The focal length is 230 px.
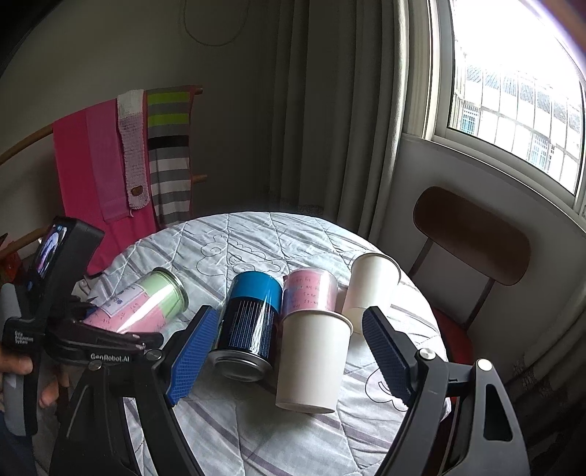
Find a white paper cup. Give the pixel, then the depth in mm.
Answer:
[311,359], 171 mm

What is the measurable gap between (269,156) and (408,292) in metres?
1.162

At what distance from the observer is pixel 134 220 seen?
0.877 metres

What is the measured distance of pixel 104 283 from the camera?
0.943ft

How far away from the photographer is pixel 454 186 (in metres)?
0.589

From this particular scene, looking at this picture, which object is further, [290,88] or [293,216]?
[290,88]

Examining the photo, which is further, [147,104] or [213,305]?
[147,104]

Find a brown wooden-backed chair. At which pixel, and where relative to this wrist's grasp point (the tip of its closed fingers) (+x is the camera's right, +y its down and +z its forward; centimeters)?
(473, 231), offset (56.3, -9.6, 39.0)

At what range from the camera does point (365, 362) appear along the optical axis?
219mm

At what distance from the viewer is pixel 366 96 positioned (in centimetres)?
63.1

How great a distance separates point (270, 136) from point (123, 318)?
1.251 metres

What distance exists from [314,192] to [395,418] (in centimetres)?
104.2

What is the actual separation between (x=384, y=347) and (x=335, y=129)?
901 mm

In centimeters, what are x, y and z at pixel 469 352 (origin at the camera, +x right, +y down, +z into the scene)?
(59.7, 33.7, 50.9)

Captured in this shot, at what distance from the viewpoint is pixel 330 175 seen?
0.919 metres

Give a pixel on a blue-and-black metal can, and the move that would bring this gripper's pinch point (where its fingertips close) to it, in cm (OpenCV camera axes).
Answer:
[249, 322], offset (-3.7, 3.0, 7.1)

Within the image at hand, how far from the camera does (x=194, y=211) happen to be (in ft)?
4.399

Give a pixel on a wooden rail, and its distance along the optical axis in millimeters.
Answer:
(198,90), 801 millimeters

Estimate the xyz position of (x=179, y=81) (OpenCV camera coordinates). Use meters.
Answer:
(-0.618, -0.956, 0.893)

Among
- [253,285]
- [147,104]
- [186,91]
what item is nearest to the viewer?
[253,285]

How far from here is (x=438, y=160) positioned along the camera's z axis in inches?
23.81
